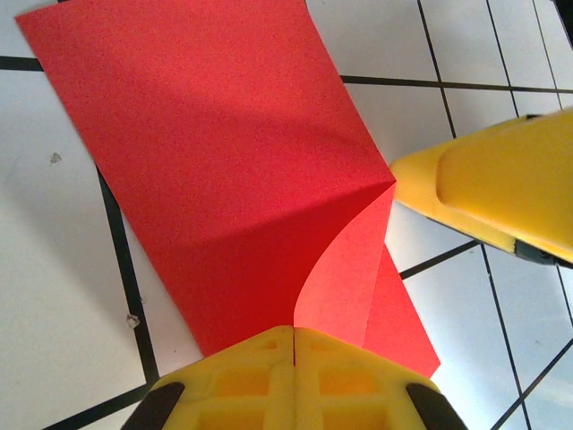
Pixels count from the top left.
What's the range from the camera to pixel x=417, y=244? 184 millimetres
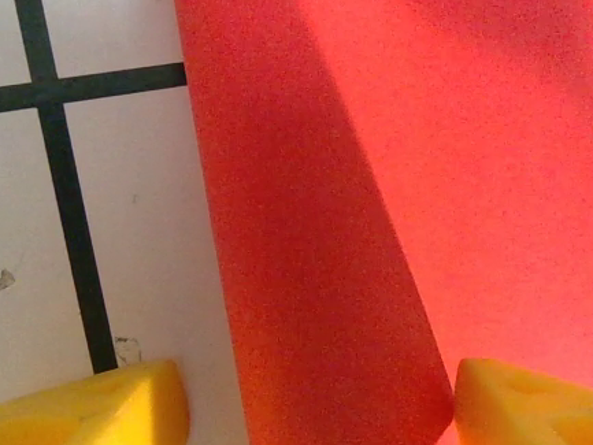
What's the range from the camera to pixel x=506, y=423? 74 millimetres
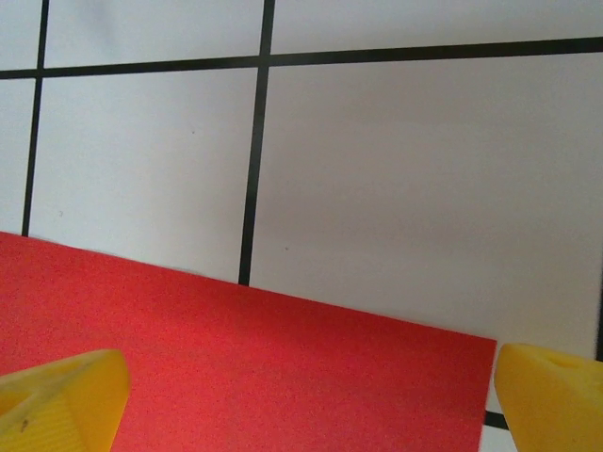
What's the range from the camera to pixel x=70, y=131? 145 millimetres
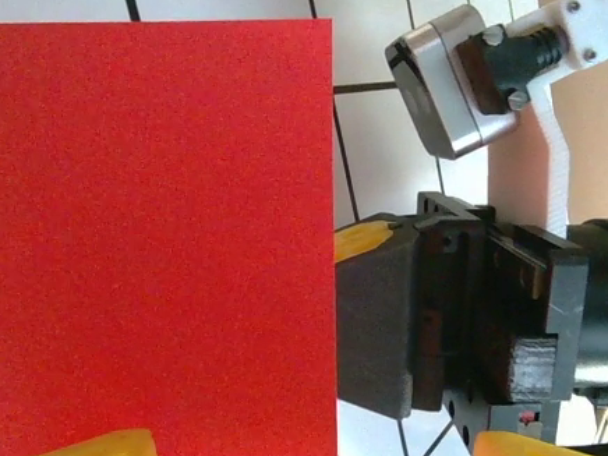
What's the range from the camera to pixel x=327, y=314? 98 millimetres
